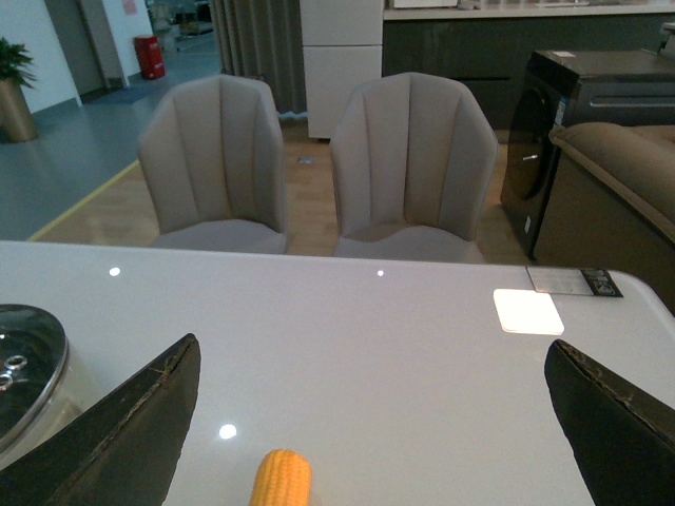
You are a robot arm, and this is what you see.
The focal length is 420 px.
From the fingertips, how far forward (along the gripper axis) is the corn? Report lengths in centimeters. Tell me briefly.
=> 14.3 cm more.
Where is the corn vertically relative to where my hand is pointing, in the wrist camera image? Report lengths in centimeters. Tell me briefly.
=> About 28.2 cm down.
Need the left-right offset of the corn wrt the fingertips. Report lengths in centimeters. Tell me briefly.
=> For the corn: 5.7 cm left.
